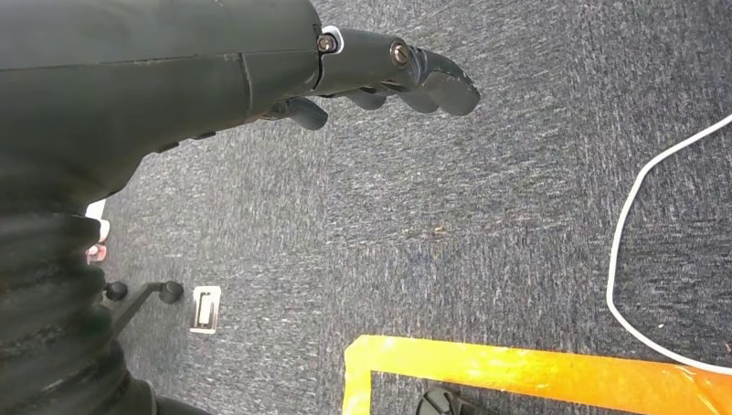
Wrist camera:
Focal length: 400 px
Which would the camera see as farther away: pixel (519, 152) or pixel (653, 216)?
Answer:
Pixel (519, 152).
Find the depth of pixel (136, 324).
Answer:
Roughly 91.6 cm.
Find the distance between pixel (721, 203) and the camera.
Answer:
Roughly 42.1 cm.
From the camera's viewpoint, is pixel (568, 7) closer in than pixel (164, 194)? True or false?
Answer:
True.
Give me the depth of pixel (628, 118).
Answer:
Roughly 48.4 cm.
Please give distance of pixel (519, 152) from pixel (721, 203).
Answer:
Roughly 22.0 cm.
